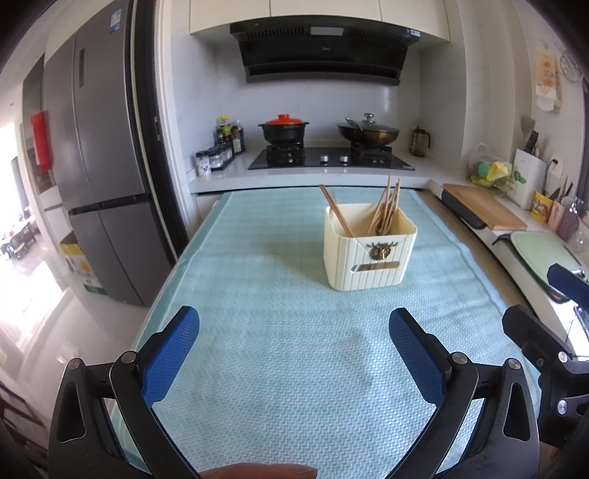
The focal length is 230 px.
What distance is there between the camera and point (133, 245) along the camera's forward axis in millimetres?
1004

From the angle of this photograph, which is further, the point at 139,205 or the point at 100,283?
the point at 100,283

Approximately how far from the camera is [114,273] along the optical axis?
3.776 ft

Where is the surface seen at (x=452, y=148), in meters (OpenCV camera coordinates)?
(0.822, -0.492, 0.879)

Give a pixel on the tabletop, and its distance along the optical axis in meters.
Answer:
(257,331), 0.370 meters

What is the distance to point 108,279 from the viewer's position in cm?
119.6

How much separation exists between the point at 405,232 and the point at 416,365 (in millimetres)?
383

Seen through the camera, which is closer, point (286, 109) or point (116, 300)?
point (286, 109)

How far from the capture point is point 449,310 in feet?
1.194

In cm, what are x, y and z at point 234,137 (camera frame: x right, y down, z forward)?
(-33.7, -62.3, 119.6)

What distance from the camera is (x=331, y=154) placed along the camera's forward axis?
1131mm

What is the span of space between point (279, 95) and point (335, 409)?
1.437 meters

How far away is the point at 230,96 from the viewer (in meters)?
1.144

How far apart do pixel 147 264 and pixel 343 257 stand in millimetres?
1120

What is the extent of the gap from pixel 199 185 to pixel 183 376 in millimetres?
789

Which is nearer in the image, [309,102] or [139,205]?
[139,205]

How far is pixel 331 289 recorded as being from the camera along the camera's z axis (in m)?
0.446

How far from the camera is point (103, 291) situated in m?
1.353
